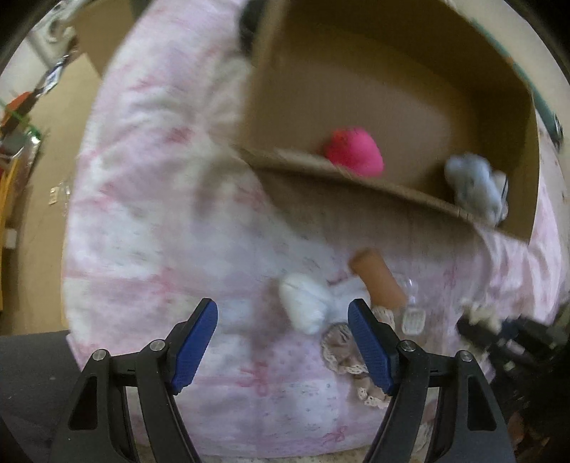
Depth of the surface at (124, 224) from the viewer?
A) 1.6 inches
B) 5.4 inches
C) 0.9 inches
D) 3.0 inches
B
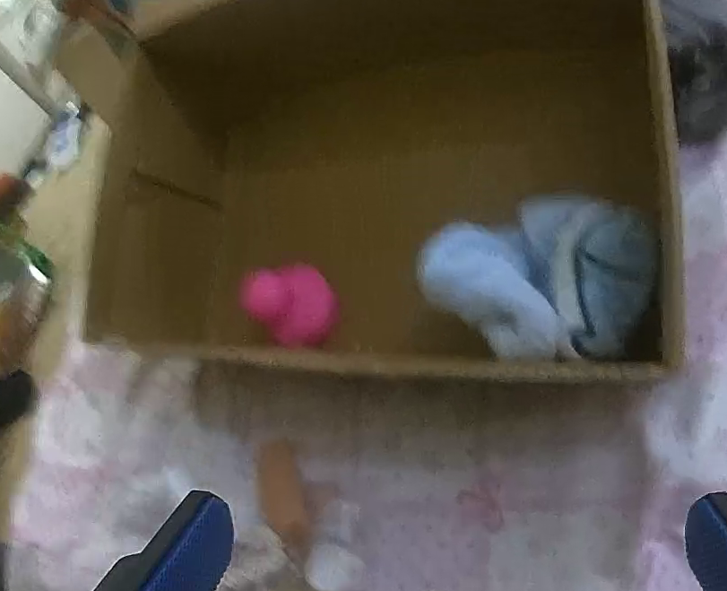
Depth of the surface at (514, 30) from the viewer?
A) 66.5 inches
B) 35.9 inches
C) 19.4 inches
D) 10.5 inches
D
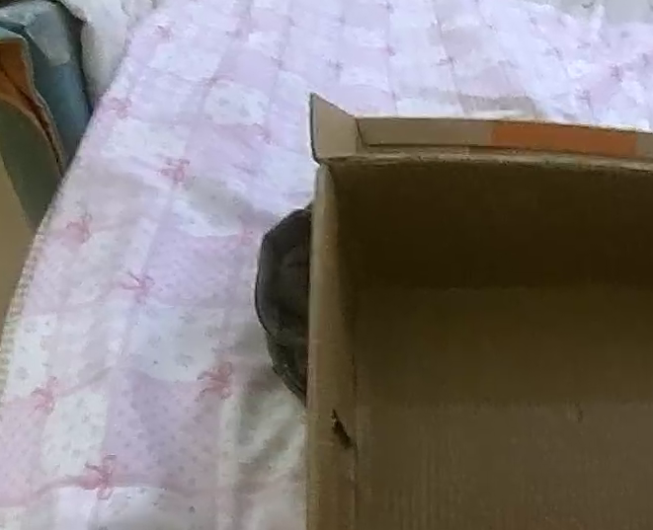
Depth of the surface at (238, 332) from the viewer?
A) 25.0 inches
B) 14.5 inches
B
